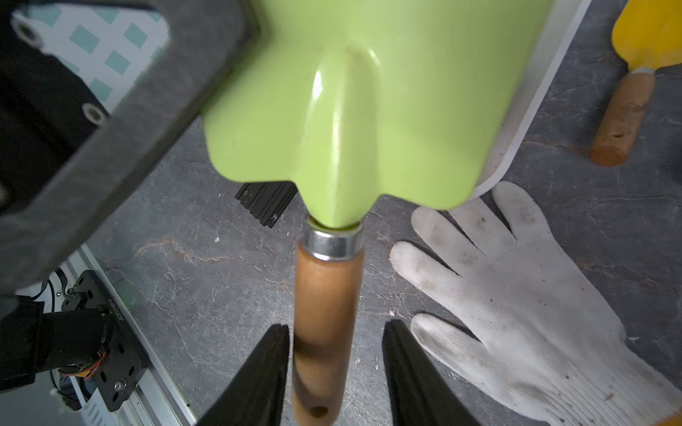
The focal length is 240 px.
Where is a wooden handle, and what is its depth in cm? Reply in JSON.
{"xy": [328, 281], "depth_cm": 7.2}
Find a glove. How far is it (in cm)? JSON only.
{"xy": [550, 361], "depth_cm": 18.3}
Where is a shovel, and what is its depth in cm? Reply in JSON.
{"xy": [363, 101], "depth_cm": 5.4}
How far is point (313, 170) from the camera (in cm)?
6.3
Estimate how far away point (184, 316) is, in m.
0.311
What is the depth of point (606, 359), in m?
0.173
